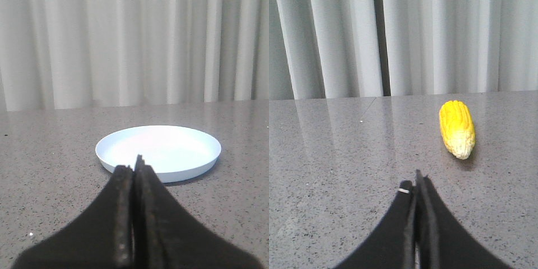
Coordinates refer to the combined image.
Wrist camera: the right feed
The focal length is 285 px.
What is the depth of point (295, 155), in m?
0.43
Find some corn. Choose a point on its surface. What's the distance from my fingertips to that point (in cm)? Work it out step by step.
Where the fingertips would meet: at (419, 201), depth ≈ 11.7 cm
Corn: at (457, 129), depth ≈ 37.7 cm
Ahead = object depth - fingertip depth = 37.7 - 11.7 = 26.0 cm
Right of the fingertips ≈ 5.7 cm
Down from the fingertips ≈ -2.3 cm
Straight-line distance = sqrt(ahead^2 + right^2 + down^2) = sqrt(26.0^2 + 5.7^2 + (-2.3)^2) = 26.7 cm
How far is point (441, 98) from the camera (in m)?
0.70
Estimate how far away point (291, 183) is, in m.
0.35
